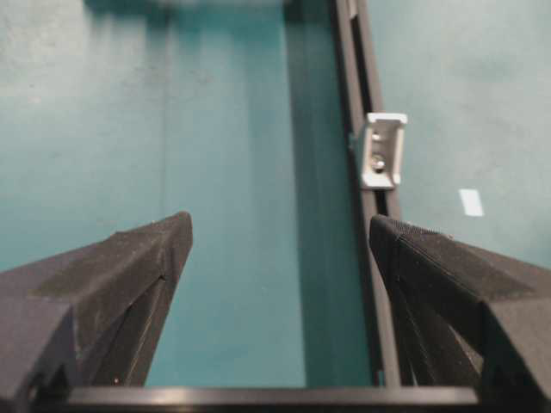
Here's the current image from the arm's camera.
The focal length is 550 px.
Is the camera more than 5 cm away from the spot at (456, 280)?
Yes
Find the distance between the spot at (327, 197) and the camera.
Around 31.3 cm.
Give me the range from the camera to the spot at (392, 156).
27.7 cm, roughly.
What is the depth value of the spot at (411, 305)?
Roughly 13.6 cm from the viewpoint.
